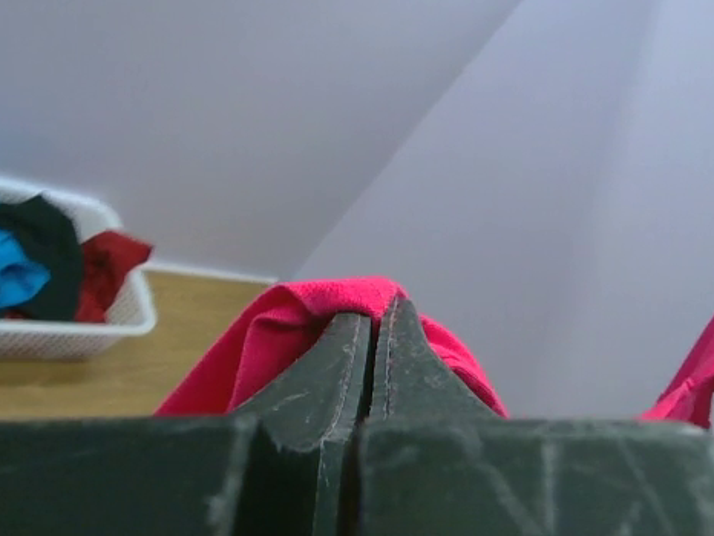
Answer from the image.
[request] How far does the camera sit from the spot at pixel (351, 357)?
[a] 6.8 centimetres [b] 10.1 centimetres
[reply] [b]
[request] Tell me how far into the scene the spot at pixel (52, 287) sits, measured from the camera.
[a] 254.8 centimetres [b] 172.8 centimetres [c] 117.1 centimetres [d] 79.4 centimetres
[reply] [d]
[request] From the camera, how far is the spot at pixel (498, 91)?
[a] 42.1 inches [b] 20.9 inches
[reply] [a]
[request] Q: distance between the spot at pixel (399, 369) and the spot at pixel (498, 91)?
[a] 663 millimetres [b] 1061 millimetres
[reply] [b]
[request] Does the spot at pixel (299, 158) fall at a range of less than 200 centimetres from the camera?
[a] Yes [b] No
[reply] [a]
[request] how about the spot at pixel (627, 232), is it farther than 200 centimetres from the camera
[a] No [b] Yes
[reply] [a]
